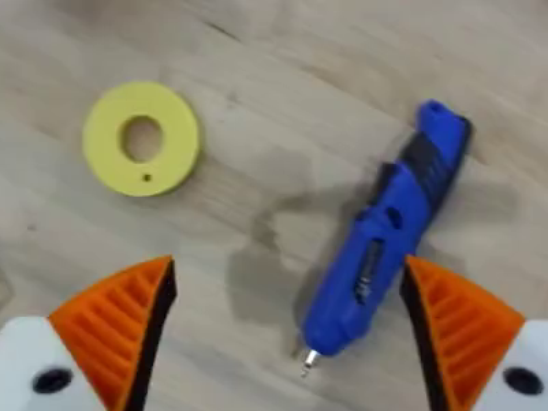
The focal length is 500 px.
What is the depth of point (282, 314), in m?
0.407
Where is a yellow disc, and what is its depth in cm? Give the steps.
Pixel: (135, 100)
Edges: (84, 139), (198, 139)
Size in the image = 198 - 84 = 114 px
Real size ≈ 8.9 cm
Distance from the camera = focal length · real size / size in the image = 500 · 8.9 / 114 = 39.0 cm
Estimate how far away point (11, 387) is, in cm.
11.3
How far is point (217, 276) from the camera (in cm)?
40.7
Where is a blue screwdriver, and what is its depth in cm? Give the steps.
Pixel: (414, 179)
Edges: (320, 356), (451, 111)
Size in the image = √((451 - 320)² + (356 - 111)²) = 278 px
Real size ≈ 20.1 cm
Distance from the camera = focal length · real size / size in the image = 500 · 20.1 / 278 = 36.2 cm
